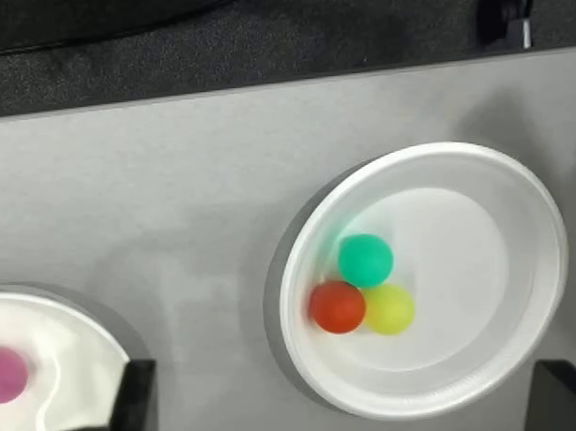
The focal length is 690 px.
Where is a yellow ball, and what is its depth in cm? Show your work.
Location: (389, 308)
Edges: (388, 285), (389, 335)
Span in the image = √((389 − 388)² + (335 − 285)²) = 50 px
Real span ≈ 3.8 cm
Distance from the camera = focal length × real span ÷ span in the image = 690 × 3.8 ÷ 50 = 52.4 cm
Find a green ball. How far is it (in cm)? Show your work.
Location: (365, 260)
Edges: (337, 261), (393, 261)
Span in the image = 393 − 337 = 56 px
Real span ≈ 4.0 cm
Distance from the camera = focal length × real span ÷ span in the image = 690 × 4.0 ÷ 56 = 49.3 cm
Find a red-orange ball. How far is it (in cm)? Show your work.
Location: (338, 306)
Edges: (308, 300), (365, 314)
Span in the image = √((365 − 308)² + (314 − 300)²) = 59 px
Real span ≈ 4.2 cm
Distance from the camera = focal length × real span ÷ span in the image = 690 × 4.2 ÷ 59 = 49.1 cm
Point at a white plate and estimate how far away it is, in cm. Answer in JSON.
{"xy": [461, 265], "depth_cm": 53.6}
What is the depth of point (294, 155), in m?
0.49
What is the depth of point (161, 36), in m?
1.12
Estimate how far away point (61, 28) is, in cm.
109.2
